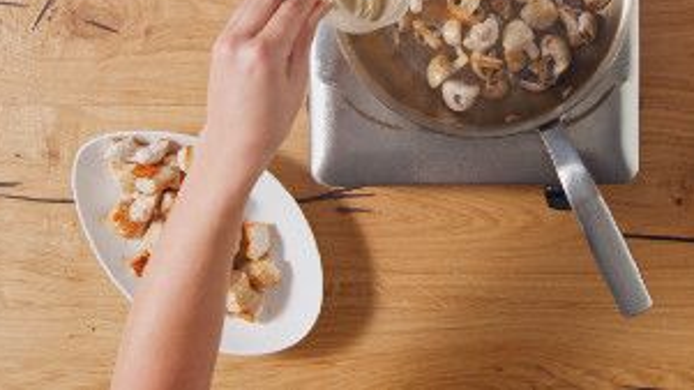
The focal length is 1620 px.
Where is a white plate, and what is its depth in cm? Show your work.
Pixel: (261, 206)
Endpoints: (72, 176), (319, 303)
Span in the image = sqrt((319 - 72)^2 + (303 - 176)^2) = 278 px
True span: about 25.9 cm
Depth = focal length * true span / span in the image = 1620 * 25.9 / 278 = 150.9 cm
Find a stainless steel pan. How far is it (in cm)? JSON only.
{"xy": [519, 109], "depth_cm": 141.0}
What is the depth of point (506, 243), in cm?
152.2
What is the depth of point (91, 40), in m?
1.543
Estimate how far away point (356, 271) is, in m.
1.526
